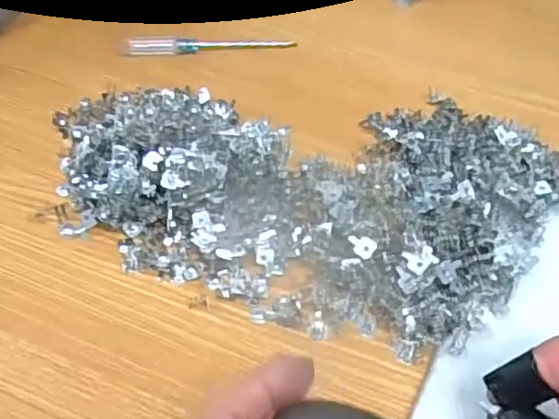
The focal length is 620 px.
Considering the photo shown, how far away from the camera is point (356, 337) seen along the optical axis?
1.001 ft

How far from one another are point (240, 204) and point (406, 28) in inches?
8.62

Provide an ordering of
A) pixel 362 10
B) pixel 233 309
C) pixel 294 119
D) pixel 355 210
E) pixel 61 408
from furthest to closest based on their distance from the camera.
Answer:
pixel 362 10, pixel 294 119, pixel 355 210, pixel 233 309, pixel 61 408

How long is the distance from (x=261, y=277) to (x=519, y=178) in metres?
0.154

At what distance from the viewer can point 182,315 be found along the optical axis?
1.002ft

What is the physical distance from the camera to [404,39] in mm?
454

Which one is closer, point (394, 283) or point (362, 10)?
point (394, 283)

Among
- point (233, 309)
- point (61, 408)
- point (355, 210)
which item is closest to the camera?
point (61, 408)

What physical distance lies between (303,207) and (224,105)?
9.0 centimetres

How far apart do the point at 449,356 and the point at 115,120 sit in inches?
9.09

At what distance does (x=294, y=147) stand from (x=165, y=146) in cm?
8.1

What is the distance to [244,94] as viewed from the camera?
398 mm

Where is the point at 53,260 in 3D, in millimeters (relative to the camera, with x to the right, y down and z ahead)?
(-118, 27, 321)

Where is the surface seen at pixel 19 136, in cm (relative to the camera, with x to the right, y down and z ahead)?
(-15.6, -4.4, 36.8)

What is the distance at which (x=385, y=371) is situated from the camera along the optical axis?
29.7cm

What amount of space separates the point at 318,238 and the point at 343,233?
13 millimetres

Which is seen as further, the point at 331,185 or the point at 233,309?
the point at 331,185

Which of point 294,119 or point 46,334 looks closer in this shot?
point 46,334

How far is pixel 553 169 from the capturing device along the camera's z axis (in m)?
0.369

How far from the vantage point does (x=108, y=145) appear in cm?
34.6

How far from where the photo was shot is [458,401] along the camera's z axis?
0.923 feet

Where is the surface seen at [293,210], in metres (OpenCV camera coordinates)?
(0.008, 0.001, 0.336)

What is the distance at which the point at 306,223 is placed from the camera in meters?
0.333
